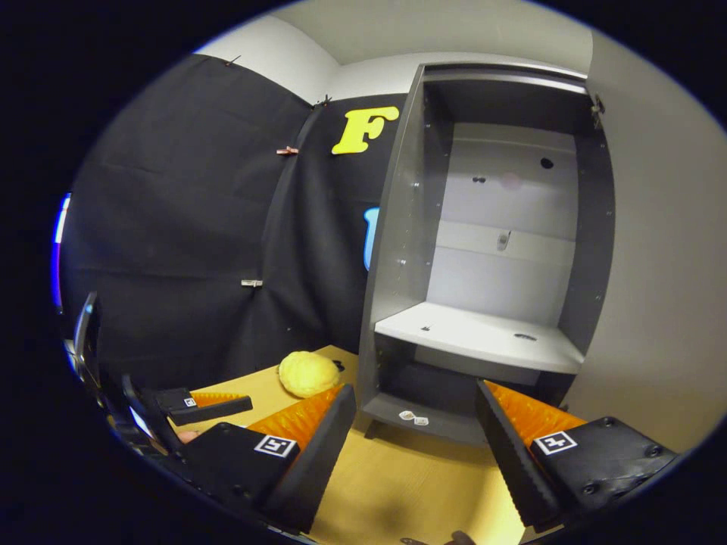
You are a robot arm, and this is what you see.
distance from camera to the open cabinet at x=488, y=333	0.341 m
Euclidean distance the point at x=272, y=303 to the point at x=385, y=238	0.839 m
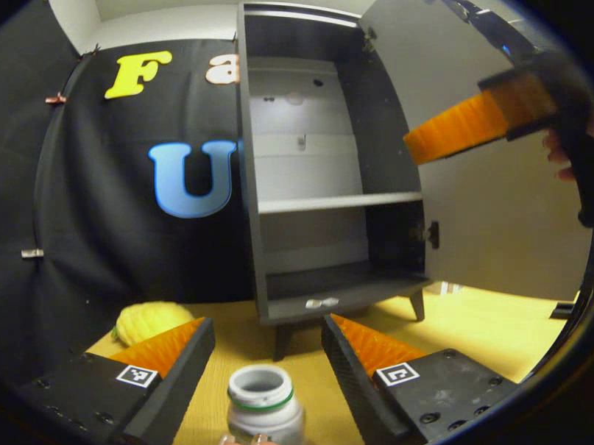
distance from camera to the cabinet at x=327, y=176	0.682 m
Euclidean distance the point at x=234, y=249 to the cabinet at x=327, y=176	0.426 m
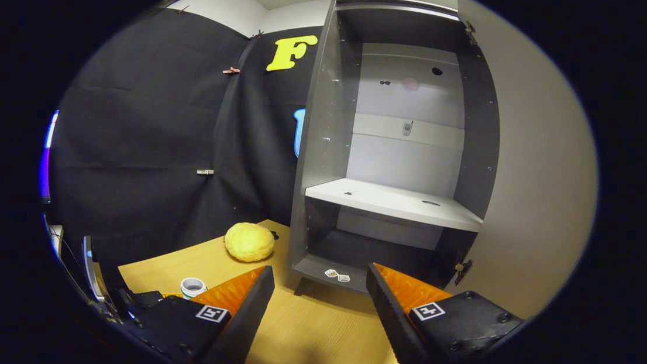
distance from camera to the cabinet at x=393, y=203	0.306 m
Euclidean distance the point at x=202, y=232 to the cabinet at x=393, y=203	1.039 m
